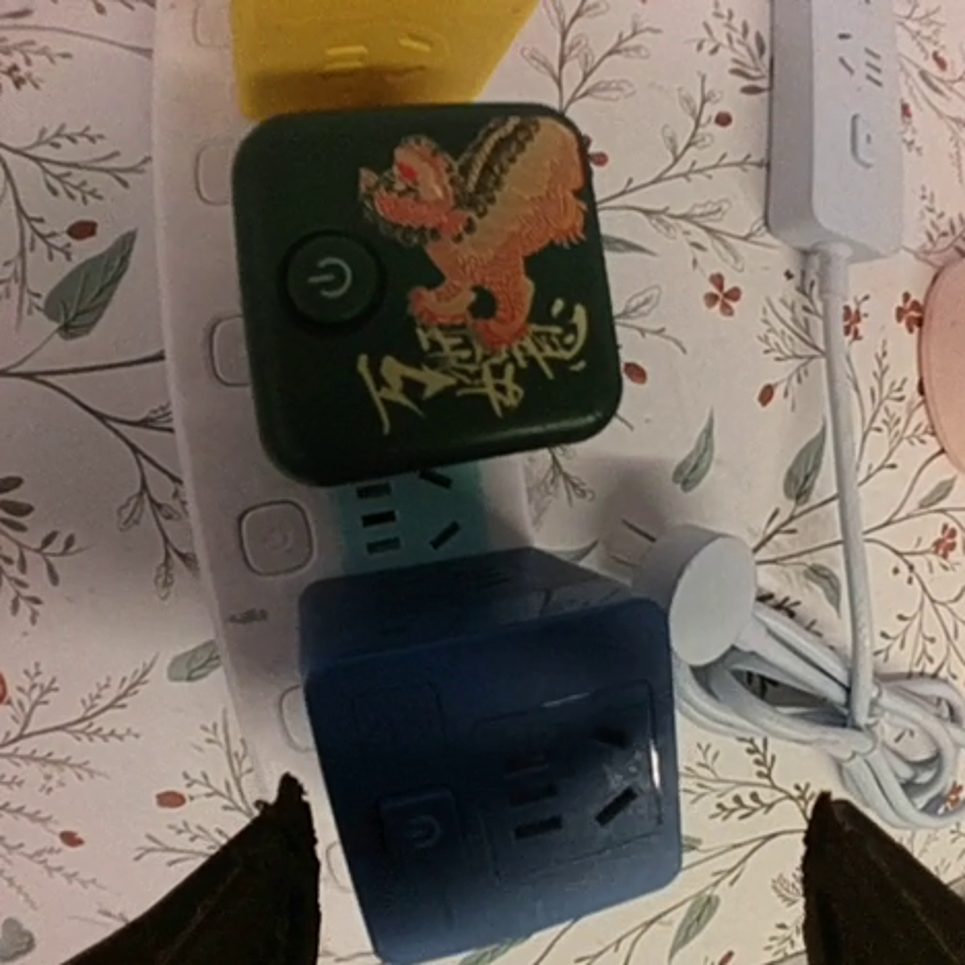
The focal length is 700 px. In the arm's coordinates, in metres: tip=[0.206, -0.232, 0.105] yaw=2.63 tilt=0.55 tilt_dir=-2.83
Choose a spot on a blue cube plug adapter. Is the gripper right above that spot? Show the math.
Blue cube plug adapter: pixel (493, 772)
Spot straight below the gripper: (531, 803)
Offset right in the image ≈ -0.006 m
Offset up in the image ≈ 0.007 m
Image right, in the arm's axes = (cos(yaw), sin(yaw)) = (cos(2.63), sin(2.63)) = (-0.872, 0.490)
Image up, in the arm's axes = (-sin(yaw), cos(yaw)) = (-0.490, -0.872)
Move = offset right * image right + offset up * image up = -0.006 * (-0.872, 0.490) + 0.007 * (-0.490, -0.872) = (0.002, -0.009) m
Goal = tip + move = (0.206, -0.232) + (0.002, -0.009) = (0.208, -0.241) m
Length of the move = sqrt(0.002^2 + (-0.009)^2) = 0.009 m
Lined up (within 0.02 m)? 0.009 < 0.02, so yes
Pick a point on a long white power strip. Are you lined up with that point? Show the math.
Long white power strip: pixel (215, 477)
Spot straight below the gripper: (531, 803)
Offset right in the image ≈ -0.051 m
Offset up in the image ≈ 0.052 m
Image right, in the arm's axes = (cos(yaw), sin(yaw)) = (cos(2.63), sin(2.63)) = (-0.872, 0.490)
Image up, in the arm's axes = (-sin(yaw), cos(yaw)) = (-0.490, -0.872)
Move = offset right * image right + offset up * image up = -0.051 * (-0.872, 0.490) + 0.052 * (-0.490, -0.872) = (0.019, -0.070) m
Goal = tip + move = (0.206, -0.232) + (0.019, -0.070) = (0.225, -0.302) m
Length of the move = sqrt(0.019^2 + (-0.070)^2) = 0.073 m
Lined up (within 0.02 m)? 0.073 >= 0.02, so no
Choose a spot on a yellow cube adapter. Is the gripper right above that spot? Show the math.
Yellow cube adapter: pixel (380, 54)
Spot straight below the gripper: (531, 803)
Offset right in the image ≈ -0.021 m
Offset up in the image ≈ 0.137 m
Image right, in the arm's axes = (cos(yaw), sin(yaw)) = (cos(2.63), sin(2.63)) = (-0.872, 0.490)
Image up, in the arm's axes = (-sin(yaw), cos(yaw)) = (-0.490, -0.872)
Move = offset right * image right + offset up * image up = -0.021 * (-0.872, 0.490) + 0.137 * (-0.490, -0.872) = (-0.049, -0.130) m
Goal = tip + move = (0.206, -0.232) + (-0.049, -0.130) = (0.157, -0.362) m
Length of the move = sqrt((-0.049)^2 + (-0.130)^2) = 0.139 m
Lined up (within 0.02 m)? 0.139 >= 0.02, so no
